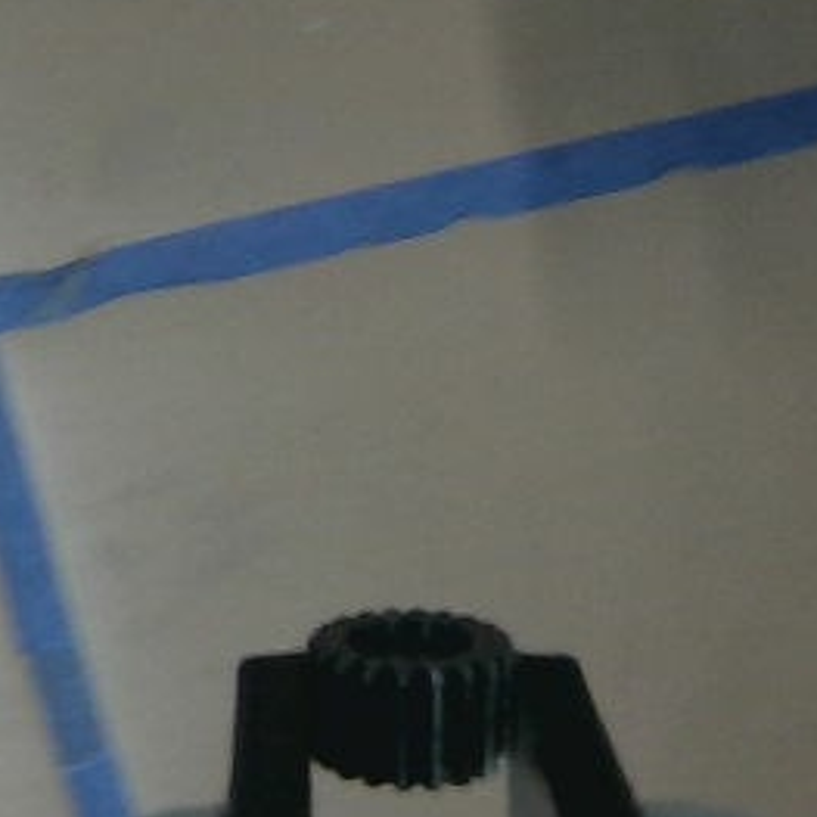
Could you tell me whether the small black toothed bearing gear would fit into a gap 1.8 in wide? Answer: yes
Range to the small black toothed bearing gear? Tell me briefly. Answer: The distance from the camera to the small black toothed bearing gear is 5.8 in.
